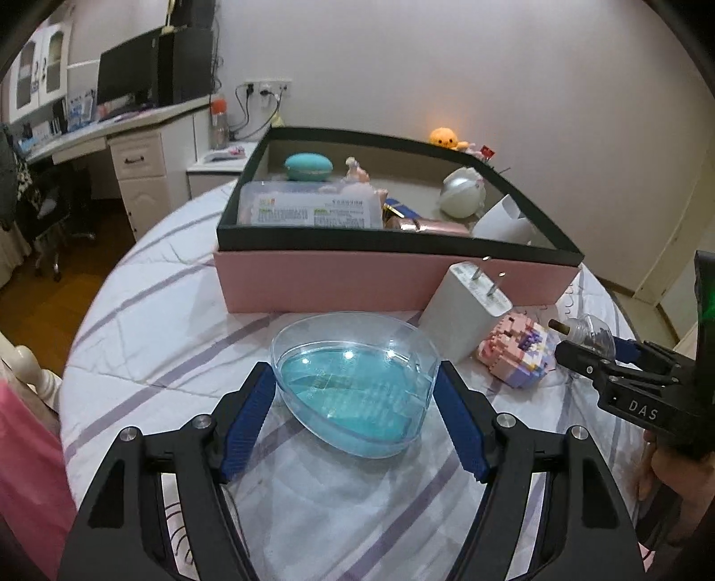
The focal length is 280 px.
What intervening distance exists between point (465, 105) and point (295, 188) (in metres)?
1.348

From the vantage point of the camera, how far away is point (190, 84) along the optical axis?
2.529 feet

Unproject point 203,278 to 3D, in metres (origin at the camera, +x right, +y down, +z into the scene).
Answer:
(-0.098, -0.010, 0.165)

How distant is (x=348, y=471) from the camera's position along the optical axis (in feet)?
0.331

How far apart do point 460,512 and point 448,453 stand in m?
0.032

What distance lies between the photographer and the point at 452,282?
5.49 inches

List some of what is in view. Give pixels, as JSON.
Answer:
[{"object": "clear heart-shaped dish", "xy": [355, 380]}]

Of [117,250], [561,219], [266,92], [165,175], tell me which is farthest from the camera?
[561,219]

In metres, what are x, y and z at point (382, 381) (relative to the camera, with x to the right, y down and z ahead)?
(0.014, 0.039, 0.118)

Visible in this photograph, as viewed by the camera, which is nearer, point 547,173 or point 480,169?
point 480,169

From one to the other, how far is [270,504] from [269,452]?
24 mm

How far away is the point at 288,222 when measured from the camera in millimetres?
150

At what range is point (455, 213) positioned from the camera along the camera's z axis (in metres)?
0.262

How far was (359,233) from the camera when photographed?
0.131 meters

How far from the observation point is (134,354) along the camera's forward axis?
11.6cm

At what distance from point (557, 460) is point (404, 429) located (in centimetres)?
6.3

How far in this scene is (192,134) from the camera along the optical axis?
0.890 m

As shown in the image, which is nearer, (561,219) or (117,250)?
(117,250)
